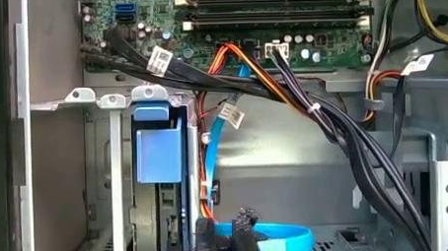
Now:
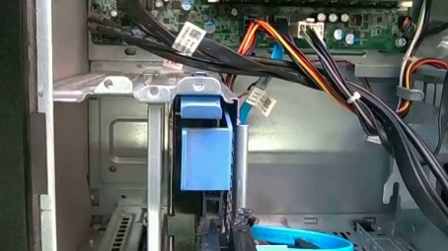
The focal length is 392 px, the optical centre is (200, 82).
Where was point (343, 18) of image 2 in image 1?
[308, 38]
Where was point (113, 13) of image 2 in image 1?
[103, 44]
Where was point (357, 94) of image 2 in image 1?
[317, 104]
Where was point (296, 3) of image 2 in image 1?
[264, 27]
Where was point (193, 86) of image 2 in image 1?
[144, 93]
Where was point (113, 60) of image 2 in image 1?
[106, 86]
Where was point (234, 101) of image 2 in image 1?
[181, 106]
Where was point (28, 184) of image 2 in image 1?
[9, 177]
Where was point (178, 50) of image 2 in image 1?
[152, 72]
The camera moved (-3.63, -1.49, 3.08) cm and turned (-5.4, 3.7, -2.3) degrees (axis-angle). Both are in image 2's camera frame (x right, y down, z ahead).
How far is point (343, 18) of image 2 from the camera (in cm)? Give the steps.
Same point in image 1: (308, 38)
Lens distortion: small
With the camera's turn undone = (308, 38) rotated by (5.4, -3.7, 2.3) degrees = (285, 5)
Parallax in x = 285 − 343 = -58 px
Pixels from centre = 285 − 200 = 85 px
Depth = (focal length × move right − pixels from centre × move ahead) ÷ parallax = (392 × (-3.63) − 85 × 3.08) ÷ (-58) = (-1422.96 − 261.8) ÷ (-58) = -1684.76 ÷ (-58) = 29.0 cm
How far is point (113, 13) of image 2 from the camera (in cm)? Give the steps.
Same point in image 1: (103, 44)
Lens distortion: small
With the camera's turn undone = (103, 44) rotated by (5.4, -3.7, 2.3) degrees = (76, 1)
Parallax in x = 76 − 113 = -37 px
Pixels from centre = 76 − 200 = -124 px
Depth = (focal length × move right − pixels from centre × move ahead) ÷ parallax = (392 × (-3.63) − (-124) × 3.08) ÷ (-37) = (-1422.96 − (-381.92)) ÷ (-37) = -1041.04 ÷ (-37) = 28.1 cm
